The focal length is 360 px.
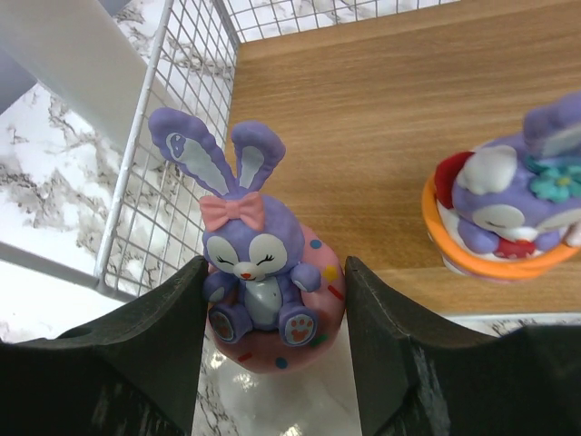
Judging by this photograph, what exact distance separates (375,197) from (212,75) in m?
0.148

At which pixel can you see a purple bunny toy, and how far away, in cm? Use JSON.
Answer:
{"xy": [260, 272], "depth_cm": 12.4}

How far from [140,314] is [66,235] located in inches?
7.47

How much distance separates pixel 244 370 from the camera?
0.176 m

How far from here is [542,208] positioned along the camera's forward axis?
0.308ft

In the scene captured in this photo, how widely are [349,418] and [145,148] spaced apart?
0.582 ft

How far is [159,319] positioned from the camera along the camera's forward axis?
0.087 metres

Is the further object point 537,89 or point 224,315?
point 537,89

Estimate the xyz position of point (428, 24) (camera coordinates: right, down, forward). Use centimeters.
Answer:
(8.4, -12.1, 21.8)

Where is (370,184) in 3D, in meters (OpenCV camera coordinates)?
(0.040, -0.018, 0.184)

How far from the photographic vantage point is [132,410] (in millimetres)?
73

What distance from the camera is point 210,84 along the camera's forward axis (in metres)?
0.262

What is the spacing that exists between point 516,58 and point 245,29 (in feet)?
0.556

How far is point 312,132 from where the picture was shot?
206 millimetres

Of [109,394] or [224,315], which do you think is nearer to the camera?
[109,394]

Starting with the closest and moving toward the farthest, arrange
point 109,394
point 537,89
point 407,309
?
point 109,394 < point 407,309 < point 537,89

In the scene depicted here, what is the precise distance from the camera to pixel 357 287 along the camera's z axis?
0.376 ft

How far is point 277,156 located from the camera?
0.106 m
